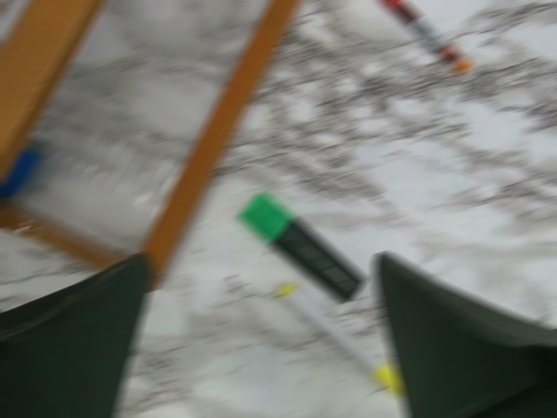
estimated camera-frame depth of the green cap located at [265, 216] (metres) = 0.281
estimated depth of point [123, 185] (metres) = 0.296
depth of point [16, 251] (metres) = 0.293
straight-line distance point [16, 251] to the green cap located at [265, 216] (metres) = 0.197
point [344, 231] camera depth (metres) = 0.297
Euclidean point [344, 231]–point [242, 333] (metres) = 0.112
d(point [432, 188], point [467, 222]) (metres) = 0.039
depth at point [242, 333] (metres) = 0.287
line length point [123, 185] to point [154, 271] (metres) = 0.075
